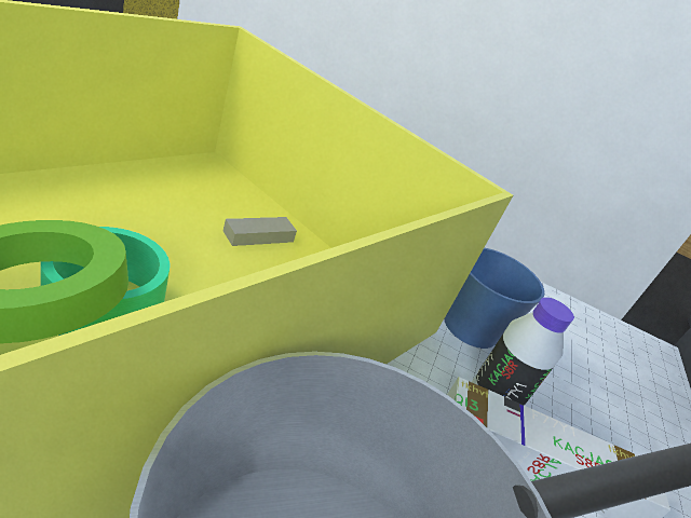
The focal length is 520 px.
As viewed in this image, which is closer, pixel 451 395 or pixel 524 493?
pixel 524 493

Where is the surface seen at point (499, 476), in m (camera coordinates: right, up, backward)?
(0.086, -0.122, -0.293)

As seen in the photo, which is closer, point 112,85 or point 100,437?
point 100,437

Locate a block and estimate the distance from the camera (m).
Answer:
[259,231], 0.566 m

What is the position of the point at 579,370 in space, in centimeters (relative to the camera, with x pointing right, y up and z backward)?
(25.9, -12.4, -57.9)

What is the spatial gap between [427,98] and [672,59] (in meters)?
0.373

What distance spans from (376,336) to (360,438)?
9.4 centimetres

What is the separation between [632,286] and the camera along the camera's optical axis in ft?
3.081

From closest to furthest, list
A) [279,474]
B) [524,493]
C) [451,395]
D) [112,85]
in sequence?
1. [524,493]
2. [279,474]
3. [451,395]
4. [112,85]

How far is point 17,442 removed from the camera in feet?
0.649

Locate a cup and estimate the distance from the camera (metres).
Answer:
[487, 308], 0.515 metres

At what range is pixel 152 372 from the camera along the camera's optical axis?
0.233 m

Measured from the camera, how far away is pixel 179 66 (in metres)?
0.604

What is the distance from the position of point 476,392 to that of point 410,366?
0.246 feet

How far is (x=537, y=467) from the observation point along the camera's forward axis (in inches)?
16.40

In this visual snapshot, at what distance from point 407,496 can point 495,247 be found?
720 millimetres

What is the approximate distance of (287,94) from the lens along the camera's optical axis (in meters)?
0.603

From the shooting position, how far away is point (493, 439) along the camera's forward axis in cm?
29.4

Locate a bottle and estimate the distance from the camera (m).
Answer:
(526,352), 0.437 m

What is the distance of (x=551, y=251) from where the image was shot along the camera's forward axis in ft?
3.166
